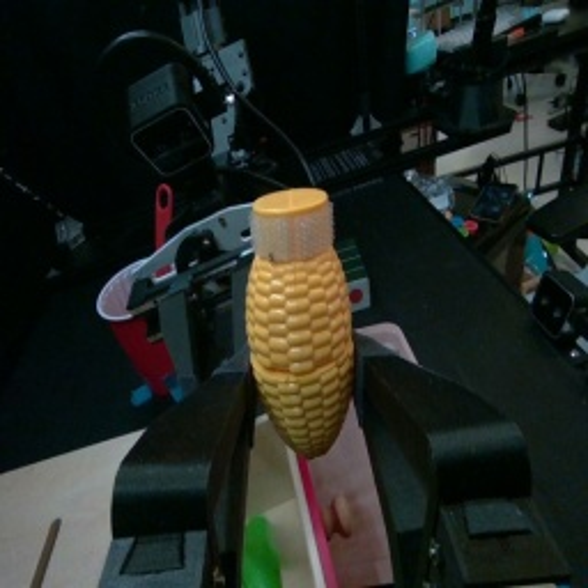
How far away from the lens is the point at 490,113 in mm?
708

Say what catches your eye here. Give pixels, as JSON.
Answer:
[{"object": "corn", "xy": [302, 322]}]

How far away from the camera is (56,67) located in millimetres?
686

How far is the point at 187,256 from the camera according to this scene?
0.236 meters
